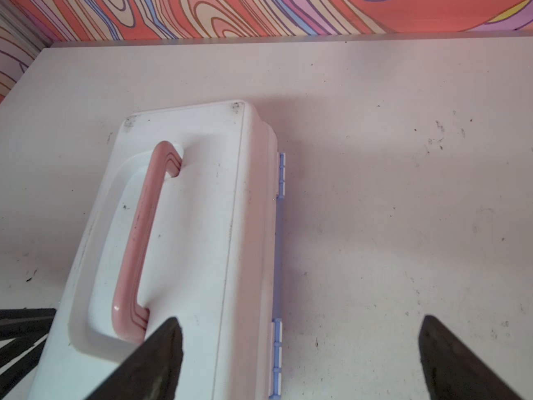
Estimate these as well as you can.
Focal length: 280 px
1. What's the sideways correction so the jaws line up with the pink handle?
Left by 11.1 cm
2. how far forward must the claw go to be level with the pink handle
9.8 cm
